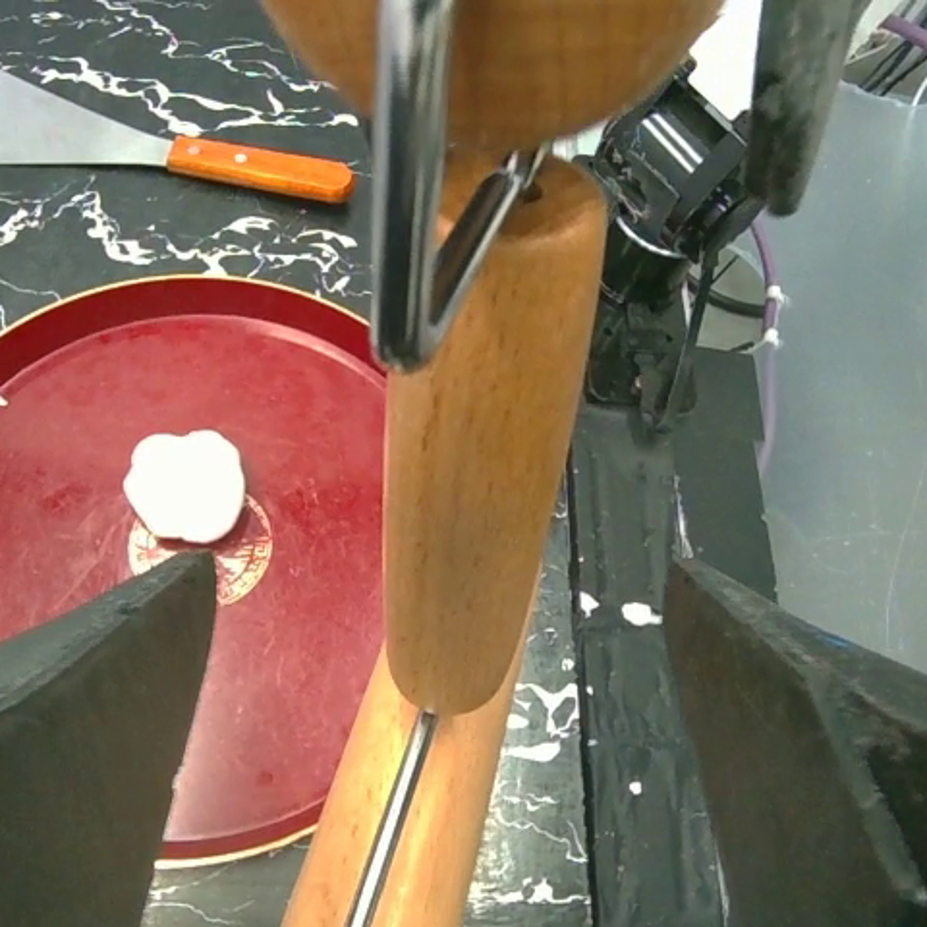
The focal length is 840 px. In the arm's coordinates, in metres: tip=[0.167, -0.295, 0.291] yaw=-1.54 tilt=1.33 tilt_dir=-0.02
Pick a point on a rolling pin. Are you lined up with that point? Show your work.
Rolling pin: pixel (477, 483)
Going straight down, the gripper lands at: (435, 570)
Error right in the image: about -0.005 m (measured parallel to the ground, though from here the point appears right of the landing spot)
Error up in the image: about -0.008 m (measured parallel to the ground, though from here the point appears above the landing spot)
Image right, in the arm's axes = (cos(yaw), sin(yaw)) = (cos(-1.54), sin(-1.54)) = (0.031, -1.000)
Image up, in the arm's axes = (-sin(yaw), cos(yaw)) = (1.000, 0.031)
Move = error right * image right + error up * image up = -0.005 * (0.031, -1.000) + (-0.008) * (1.000, 0.031) = (-0.008, 0.005) m
New position = tip + move = (0.167, -0.295) + (-0.008, 0.005) = (0.159, -0.290) m
Length of the move = sqrt((-0.008)^2 + 0.005^2) = 0.009 m
Lined up (within 0.02 m)? 0.009 < 0.02, so yes
